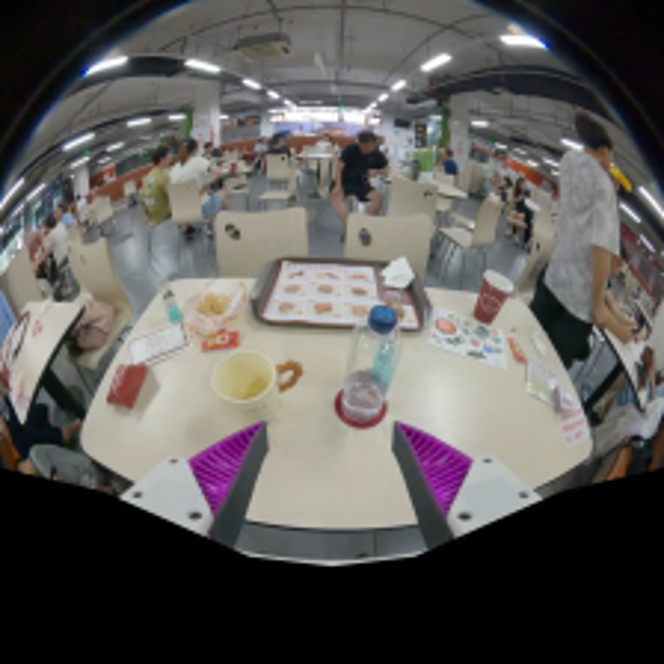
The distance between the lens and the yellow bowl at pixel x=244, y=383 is 399 mm.
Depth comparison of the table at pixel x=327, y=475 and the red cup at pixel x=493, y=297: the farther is the red cup.
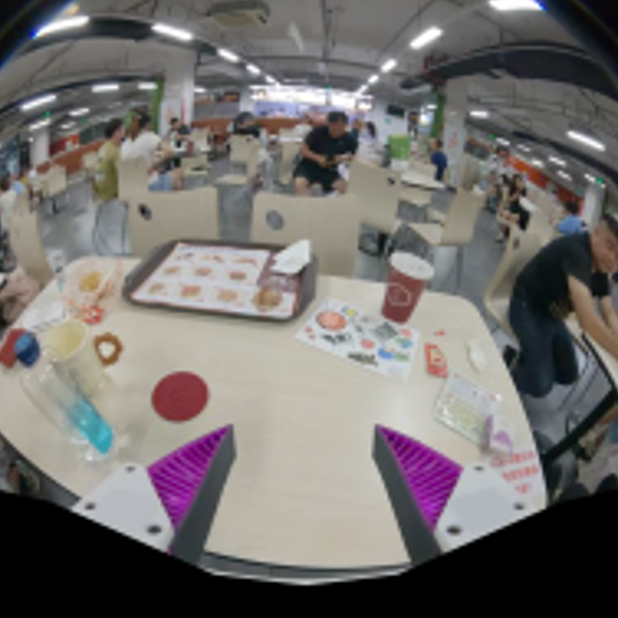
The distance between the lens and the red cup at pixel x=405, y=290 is 521 mm.
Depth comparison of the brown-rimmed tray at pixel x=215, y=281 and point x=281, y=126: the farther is point x=281, y=126.
